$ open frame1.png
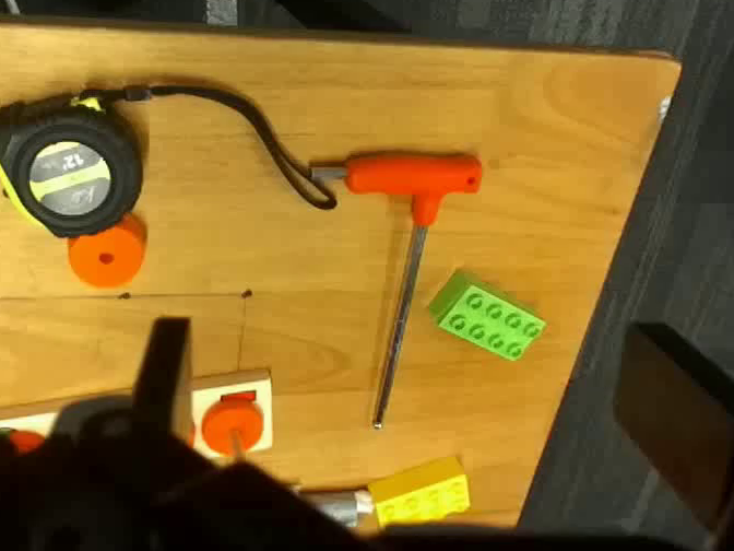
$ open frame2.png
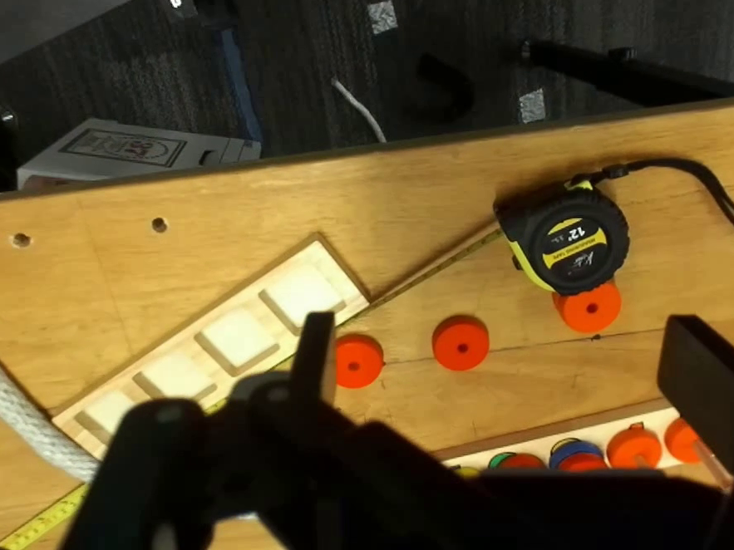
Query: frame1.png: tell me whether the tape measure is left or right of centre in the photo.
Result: left
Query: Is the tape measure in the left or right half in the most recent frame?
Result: right
